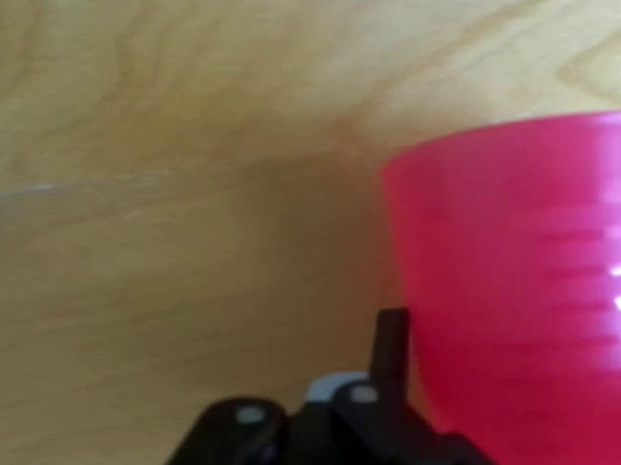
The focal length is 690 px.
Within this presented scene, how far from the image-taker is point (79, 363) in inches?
7.78

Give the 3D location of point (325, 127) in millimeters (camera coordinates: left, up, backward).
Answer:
(-5, 31, -210)

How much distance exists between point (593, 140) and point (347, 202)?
0.091 m

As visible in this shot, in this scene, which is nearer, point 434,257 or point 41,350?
point 434,257

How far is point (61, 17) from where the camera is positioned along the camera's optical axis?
0.224 metres

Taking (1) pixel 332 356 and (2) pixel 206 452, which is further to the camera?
(1) pixel 332 356

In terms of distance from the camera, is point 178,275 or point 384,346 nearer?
point 384,346

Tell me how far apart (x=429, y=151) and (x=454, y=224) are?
0.053ft

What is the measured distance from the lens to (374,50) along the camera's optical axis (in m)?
0.215

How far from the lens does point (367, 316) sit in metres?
0.196

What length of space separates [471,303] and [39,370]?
0.406 feet

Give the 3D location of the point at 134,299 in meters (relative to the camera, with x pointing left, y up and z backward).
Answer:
(0.048, -0.019, -0.201)

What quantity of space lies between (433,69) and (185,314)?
0.339ft

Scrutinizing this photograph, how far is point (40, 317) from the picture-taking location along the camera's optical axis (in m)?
0.202

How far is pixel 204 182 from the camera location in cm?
20.9

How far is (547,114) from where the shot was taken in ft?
0.675

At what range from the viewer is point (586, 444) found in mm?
126

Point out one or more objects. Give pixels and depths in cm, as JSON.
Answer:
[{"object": "pink plastic cup", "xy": [549, 284], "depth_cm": 12.7}]
